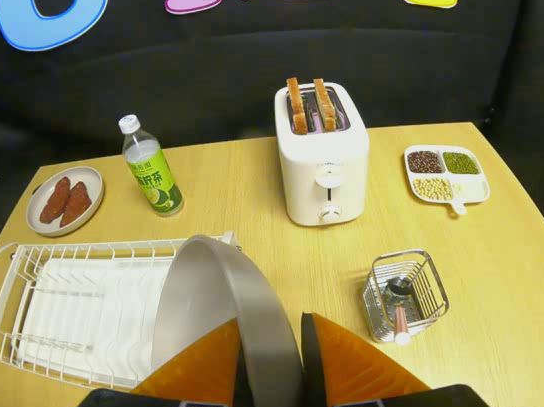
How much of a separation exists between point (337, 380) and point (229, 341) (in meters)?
0.047

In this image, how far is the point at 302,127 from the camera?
1.446 feet

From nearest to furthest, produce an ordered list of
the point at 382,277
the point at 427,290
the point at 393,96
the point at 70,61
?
the point at 427,290
the point at 382,277
the point at 70,61
the point at 393,96

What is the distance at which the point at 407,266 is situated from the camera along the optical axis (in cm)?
39.1

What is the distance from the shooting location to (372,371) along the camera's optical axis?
9.1 centimetres

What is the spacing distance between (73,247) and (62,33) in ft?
1.536

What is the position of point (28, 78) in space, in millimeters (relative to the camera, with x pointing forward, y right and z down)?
(513, -533, -299)

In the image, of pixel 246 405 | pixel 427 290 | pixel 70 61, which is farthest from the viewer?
pixel 70 61

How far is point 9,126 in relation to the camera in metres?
0.593

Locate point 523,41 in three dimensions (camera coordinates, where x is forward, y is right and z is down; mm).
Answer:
(618, 724, -527)

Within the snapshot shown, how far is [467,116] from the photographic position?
33.80 inches

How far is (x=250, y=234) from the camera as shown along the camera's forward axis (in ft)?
1.691

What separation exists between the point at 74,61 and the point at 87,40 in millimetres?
60

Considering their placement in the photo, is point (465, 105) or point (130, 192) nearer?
point (130, 192)

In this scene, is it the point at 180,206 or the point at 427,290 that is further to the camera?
the point at 180,206

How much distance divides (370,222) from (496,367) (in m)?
0.328

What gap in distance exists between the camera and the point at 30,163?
69.3 cm

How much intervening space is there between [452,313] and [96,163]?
2.536 ft

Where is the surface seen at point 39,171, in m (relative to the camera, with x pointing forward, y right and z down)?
(0.683, -0.595, -0.084)

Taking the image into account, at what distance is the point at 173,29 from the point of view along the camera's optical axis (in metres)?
0.518

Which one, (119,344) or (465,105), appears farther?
(465,105)

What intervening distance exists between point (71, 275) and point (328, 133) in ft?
1.575

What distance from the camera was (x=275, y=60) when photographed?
0.617 meters
